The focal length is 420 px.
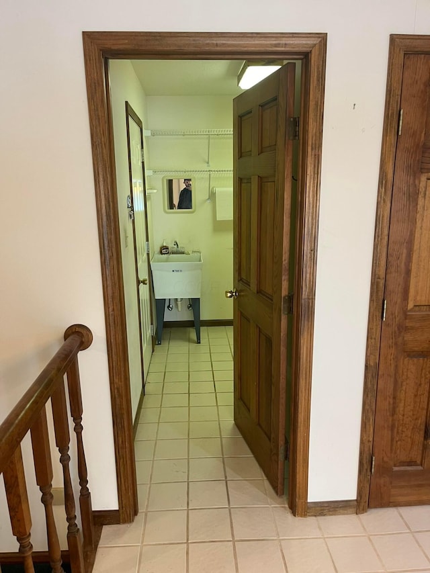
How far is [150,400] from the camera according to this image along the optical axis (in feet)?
10.3

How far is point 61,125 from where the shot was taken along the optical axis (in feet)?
5.24

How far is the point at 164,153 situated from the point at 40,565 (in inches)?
143

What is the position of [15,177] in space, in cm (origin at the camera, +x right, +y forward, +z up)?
(-78, 163, 43)

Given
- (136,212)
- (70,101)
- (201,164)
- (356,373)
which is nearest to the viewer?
(70,101)

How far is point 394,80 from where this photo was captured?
163 centimetres

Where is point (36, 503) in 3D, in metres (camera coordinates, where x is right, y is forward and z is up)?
(-0.85, 1.97, -1.03)

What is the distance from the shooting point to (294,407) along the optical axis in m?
1.94

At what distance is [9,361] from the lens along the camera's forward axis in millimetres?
1778

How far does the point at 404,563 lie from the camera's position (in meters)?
1.75

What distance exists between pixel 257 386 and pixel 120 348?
905 mm

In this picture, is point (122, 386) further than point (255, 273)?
No

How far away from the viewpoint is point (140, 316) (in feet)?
10.6

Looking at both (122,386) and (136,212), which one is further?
(136,212)

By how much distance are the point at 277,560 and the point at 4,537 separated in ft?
4.28

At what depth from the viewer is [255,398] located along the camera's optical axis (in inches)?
94.3

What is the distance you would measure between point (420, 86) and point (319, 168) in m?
0.50

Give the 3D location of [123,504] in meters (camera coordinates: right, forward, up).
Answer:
(-0.43, 1.95, -1.02)

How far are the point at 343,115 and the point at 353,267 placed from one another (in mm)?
618

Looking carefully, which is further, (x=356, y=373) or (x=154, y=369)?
(x=154, y=369)

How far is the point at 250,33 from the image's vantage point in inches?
61.1

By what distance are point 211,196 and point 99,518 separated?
3.33 meters

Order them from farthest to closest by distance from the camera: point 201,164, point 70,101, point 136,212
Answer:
point 201,164 > point 136,212 > point 70,101
